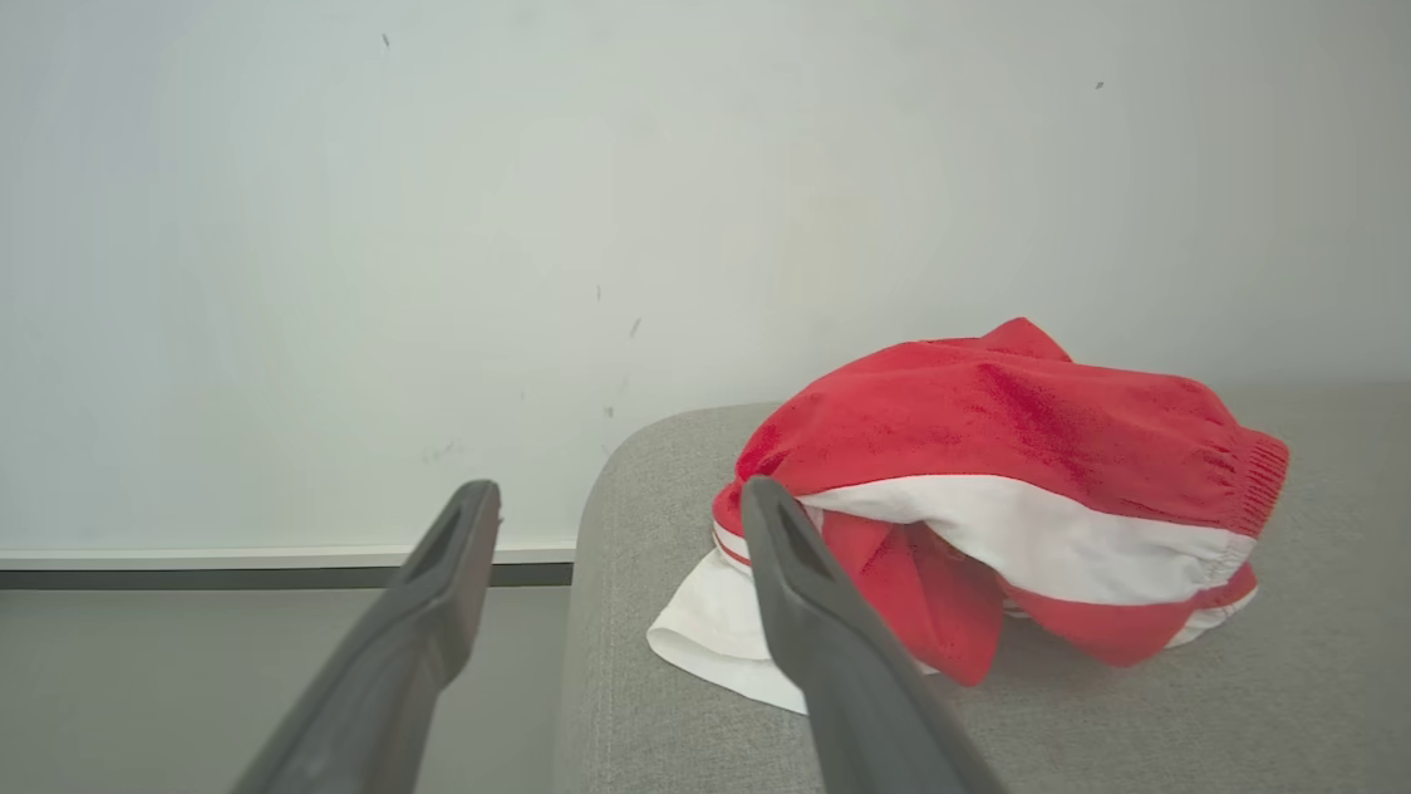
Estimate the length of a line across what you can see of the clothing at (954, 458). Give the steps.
True size ≈ 14.8 cm
Edges: (937, 340), (986, 676)
Apparent size = √((986 − 937)² + (676 − 340)²) = 340 px
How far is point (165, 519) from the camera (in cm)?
73.2
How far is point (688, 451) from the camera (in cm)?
42.7
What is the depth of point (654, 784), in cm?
25.1
